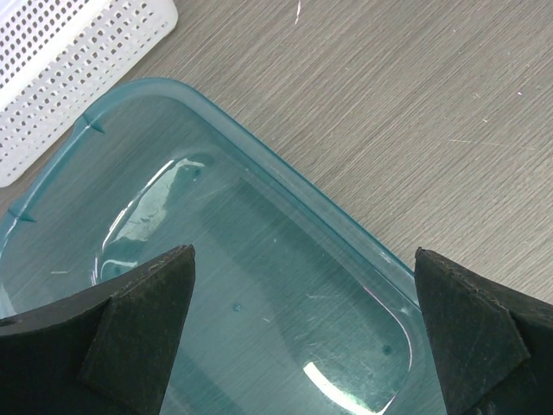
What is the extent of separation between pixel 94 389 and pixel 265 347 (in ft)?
0.841

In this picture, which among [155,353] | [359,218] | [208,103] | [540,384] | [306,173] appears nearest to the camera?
[540,384]

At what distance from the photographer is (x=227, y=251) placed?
13.72 inches

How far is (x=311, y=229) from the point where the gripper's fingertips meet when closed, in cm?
17.8

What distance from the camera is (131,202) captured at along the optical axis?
39.0 centimetres

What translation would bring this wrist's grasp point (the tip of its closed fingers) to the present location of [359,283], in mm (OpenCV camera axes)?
(58, 44, 158)

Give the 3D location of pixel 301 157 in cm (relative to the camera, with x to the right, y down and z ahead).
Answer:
(2.4, -4.5, 33.8)

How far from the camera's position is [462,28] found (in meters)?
0.307

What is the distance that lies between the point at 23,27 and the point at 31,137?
0.171 m

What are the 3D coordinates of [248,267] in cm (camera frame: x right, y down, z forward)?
(-2.4, 5.4, 34.0)

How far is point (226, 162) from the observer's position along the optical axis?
36.2 cm

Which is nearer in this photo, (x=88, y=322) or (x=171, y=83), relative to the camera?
(x=88, y=322)

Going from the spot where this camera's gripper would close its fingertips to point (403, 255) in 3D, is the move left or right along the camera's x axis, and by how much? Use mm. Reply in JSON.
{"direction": "right", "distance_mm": 93}

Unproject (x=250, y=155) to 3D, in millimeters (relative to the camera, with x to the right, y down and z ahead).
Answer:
(-17, -36, 260)

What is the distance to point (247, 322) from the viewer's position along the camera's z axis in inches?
13.12

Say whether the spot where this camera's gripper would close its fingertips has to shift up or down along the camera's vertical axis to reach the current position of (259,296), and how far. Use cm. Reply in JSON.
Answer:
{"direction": "down", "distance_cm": 6.0}

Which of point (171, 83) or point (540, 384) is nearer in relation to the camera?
point (540, 384)

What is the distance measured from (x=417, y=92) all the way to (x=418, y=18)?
0.069 m

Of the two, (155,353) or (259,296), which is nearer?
(155,353)

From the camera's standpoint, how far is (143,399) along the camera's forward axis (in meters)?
0.107

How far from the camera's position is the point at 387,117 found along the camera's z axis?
1.042 ft

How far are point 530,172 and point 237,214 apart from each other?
0.250 meters

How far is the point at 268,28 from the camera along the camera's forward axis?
0.368 metres

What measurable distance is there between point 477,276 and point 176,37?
39.2cm

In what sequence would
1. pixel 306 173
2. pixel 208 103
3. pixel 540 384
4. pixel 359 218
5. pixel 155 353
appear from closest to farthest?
pixel 540 384, pixel 155 353, pixel 208 103, pixel 359 218, pixel 306 173

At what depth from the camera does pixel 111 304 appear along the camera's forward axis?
0.299ft

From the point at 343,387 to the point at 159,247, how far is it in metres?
0.212
